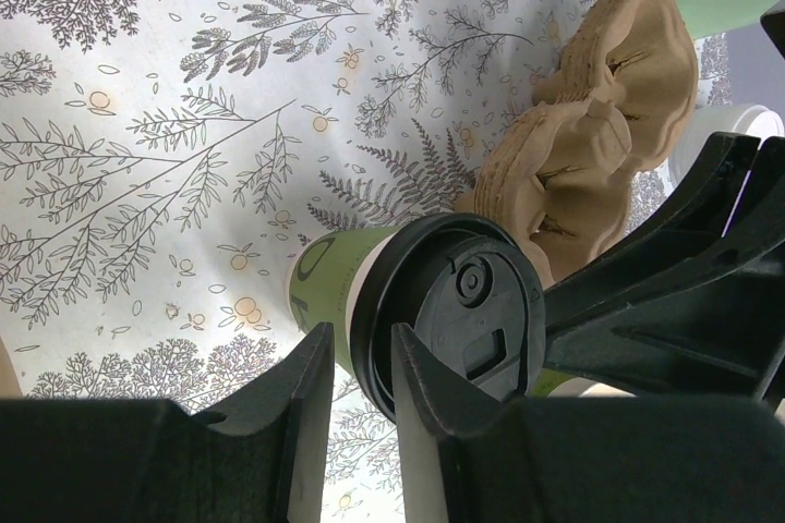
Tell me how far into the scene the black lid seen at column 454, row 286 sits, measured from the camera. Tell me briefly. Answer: Looks like 15.9 cm.
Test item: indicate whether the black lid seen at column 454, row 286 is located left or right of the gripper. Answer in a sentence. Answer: That's right.
